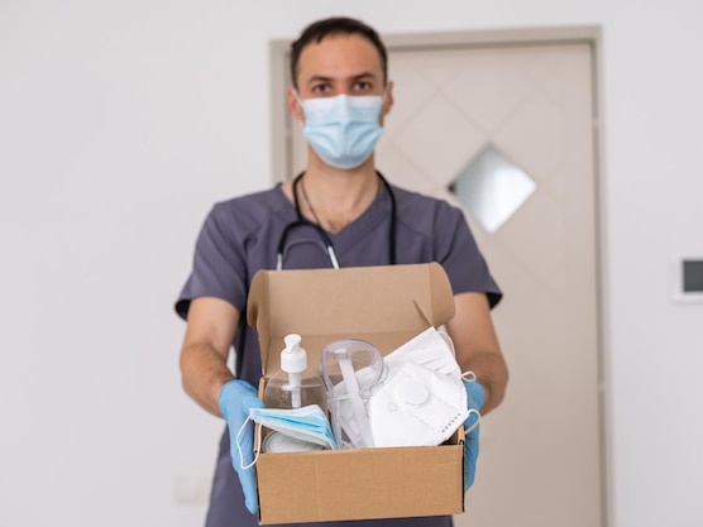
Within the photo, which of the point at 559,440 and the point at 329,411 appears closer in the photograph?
the point at 329,411

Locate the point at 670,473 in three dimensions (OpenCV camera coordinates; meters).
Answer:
(0.88, 0.58, 2.21)

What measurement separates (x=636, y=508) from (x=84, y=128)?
72.8 inches

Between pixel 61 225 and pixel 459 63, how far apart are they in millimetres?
1214

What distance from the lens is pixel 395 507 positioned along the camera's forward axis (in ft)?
2.72

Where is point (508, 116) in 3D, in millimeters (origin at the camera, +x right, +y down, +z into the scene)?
(451, -421, 2314)

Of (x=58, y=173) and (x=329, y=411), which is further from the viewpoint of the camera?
(x=58, y=173)

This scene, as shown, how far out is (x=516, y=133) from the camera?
7.60ft

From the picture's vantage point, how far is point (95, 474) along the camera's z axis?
225cm

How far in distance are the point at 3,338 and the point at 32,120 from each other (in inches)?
24.0

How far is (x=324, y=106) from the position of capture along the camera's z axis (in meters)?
1.41

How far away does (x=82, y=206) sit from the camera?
2252 mm

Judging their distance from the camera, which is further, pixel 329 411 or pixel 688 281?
pixel 688 281

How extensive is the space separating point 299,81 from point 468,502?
4.56ft

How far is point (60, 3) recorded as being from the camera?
225 centimetres

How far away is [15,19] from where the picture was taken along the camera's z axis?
2.26 metres

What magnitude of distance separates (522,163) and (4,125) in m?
1.46

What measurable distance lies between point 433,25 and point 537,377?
1.03m

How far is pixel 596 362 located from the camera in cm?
232

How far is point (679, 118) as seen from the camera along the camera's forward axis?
7.16ft

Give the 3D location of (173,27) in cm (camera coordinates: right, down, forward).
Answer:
(-49, -65, 224)
